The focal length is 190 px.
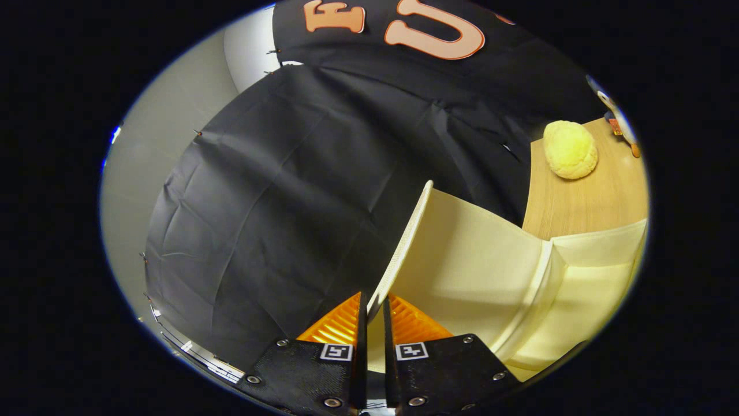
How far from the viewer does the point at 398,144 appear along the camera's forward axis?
73.6 centimetres

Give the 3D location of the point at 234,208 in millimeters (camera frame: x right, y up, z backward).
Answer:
(-529, 30, -566)

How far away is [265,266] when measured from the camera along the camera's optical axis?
1.869 feet

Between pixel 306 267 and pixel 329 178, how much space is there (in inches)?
14.84

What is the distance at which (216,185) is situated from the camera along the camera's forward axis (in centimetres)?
55.4

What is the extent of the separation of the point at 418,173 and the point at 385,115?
0.339 meters

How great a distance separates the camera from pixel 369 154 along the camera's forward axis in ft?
2.305

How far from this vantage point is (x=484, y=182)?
0.773 metres

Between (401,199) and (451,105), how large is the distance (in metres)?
0.555

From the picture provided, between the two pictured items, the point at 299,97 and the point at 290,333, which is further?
the point at 299,97

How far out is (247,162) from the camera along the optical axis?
60.2 centimetres

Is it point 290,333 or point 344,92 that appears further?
point 344,92

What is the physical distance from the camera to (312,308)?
1.940 ft

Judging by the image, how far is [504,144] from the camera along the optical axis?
0.690 m

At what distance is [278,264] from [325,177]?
0.400 metres

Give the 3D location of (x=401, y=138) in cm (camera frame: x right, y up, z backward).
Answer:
(11.0, 37.5, -74.2)

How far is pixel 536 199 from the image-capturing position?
39.0 centimetres

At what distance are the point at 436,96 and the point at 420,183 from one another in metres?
0.484

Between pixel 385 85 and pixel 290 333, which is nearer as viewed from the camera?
pixel 290 333

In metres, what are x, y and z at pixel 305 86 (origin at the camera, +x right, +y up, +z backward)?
(-0.351, 0.740, -0.687)

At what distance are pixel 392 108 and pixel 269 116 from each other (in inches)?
21.98
